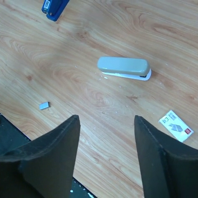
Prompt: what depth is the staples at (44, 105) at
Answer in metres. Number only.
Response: 0.415

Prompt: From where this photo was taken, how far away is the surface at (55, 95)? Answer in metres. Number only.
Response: 0.418

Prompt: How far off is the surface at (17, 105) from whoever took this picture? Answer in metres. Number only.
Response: 0.446

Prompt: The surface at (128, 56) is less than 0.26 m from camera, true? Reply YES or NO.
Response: NO

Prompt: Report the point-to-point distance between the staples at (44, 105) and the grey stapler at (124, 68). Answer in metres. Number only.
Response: 0.207

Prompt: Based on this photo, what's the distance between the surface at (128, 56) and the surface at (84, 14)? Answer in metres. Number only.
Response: 0.162

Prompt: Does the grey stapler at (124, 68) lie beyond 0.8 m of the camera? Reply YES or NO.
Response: NO

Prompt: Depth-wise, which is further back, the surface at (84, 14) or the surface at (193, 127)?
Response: surface at (84, 14)

